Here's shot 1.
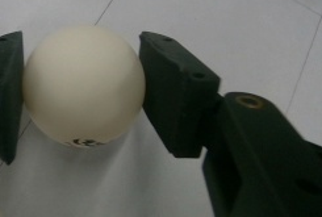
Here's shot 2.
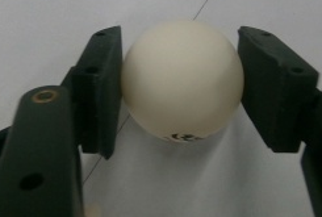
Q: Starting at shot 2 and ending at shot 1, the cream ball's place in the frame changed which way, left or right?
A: left
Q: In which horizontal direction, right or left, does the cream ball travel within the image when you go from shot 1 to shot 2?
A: right
